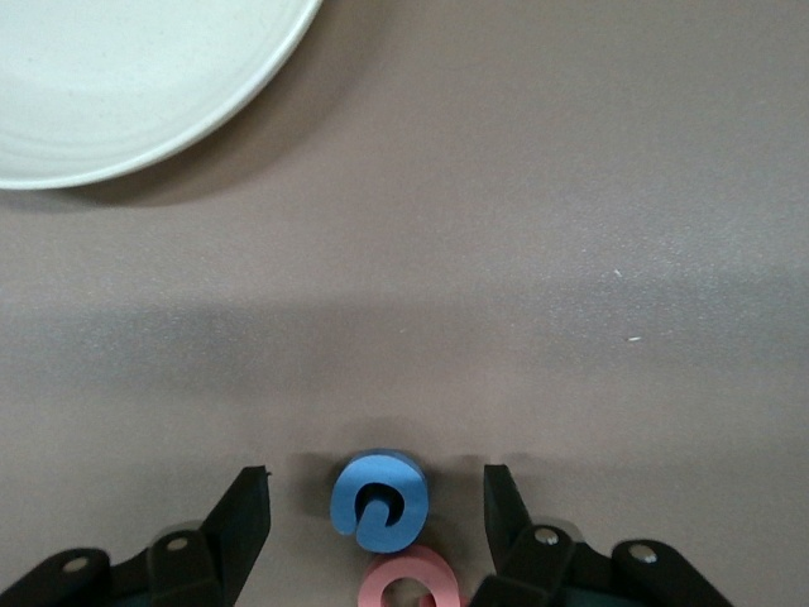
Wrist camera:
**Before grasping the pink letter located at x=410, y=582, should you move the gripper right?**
yes

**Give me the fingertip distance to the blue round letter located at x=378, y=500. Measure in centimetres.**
0.6 centimeters

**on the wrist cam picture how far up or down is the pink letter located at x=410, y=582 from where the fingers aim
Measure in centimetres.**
3.3 centimeters down

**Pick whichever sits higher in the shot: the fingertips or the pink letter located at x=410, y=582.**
the fingertips

